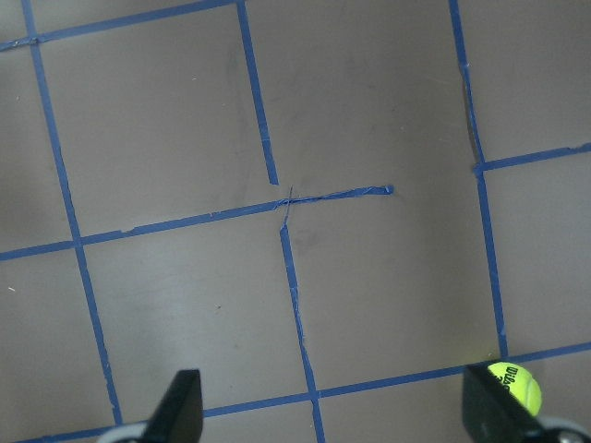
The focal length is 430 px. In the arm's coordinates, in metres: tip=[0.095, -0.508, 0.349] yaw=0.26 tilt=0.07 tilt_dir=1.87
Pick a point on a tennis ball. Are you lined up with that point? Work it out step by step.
Tennis ball: pixel (515, 378)
Where the gripper would land: (311, 262)
Error right in the image: about 0.225 m
Error up in the image: about -0.131 m
Image right, in the arm's axes = (cos(yaw), sin(yaw)) = (cos(0.26), sin(0.26)) = (0.966, 0.257)
Image up, in the arm's axes = (-sin(yaw), cos(yaw)) = (-0.257, 0.966)
Move = error right * image right + error up * image up = 0.225 * (0.966, 0.257) + (-0.131) * (-0.257, 0.966) = (0.251, -0.069) m
Target = tip + move = (0.095, -0.508) + (0.251, -0.069) = (0.346, -0.577) m
Distance to move = sqrt(0.251^2 + (-0.069)^2) = 0.260 m
Lined up (within 0.02 m)? 0.260 >= 0.02, so no
